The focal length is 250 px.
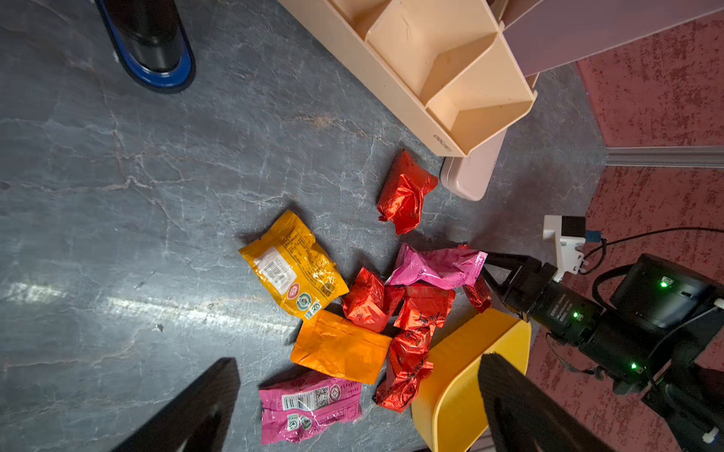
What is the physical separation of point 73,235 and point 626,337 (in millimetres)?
496

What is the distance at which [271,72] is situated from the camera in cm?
20.9

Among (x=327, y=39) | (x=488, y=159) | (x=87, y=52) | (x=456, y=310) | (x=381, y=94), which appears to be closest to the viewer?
(x=87, y=52)

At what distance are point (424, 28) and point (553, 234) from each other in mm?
296

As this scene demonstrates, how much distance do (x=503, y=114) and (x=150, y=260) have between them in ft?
1.140

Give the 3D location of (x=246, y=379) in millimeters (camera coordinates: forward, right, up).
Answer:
(251, -111, -144)

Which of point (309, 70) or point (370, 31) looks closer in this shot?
point (370, 31)

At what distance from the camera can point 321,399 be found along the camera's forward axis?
26.5 centimetres

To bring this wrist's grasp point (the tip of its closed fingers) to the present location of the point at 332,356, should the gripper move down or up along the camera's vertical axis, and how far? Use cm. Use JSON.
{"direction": "down", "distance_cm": 8.0}

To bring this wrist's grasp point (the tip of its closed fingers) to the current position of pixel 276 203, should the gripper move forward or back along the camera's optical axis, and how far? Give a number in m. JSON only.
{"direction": "forward", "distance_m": 0.137}

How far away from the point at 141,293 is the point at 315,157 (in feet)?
0.564

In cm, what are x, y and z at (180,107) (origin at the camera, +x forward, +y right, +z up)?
(18.3, -12.8, 7.8)

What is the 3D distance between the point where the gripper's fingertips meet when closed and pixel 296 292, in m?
0.150

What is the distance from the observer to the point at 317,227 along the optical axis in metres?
0.259

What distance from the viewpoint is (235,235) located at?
0.219 meters

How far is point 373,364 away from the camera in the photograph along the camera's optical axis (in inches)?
11.99

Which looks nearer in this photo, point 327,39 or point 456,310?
point 327,39

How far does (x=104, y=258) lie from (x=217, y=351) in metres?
0.112

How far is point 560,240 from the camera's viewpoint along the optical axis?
0.337 metres

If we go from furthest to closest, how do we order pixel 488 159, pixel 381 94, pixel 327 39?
pixel 488 159
pixel 381 94
pixel 327 39

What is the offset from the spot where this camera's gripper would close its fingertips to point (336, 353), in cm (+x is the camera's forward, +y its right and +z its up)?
(17.3, -2.4, -7.8)

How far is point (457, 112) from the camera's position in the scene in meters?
0.315

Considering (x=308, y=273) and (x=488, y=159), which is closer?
(x=308, y=273)

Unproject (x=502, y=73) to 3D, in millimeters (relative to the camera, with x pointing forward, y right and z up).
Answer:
(236, 134, 131)

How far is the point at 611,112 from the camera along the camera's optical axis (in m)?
0.578

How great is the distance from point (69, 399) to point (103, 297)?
7.3 cm

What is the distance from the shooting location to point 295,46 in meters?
0.214
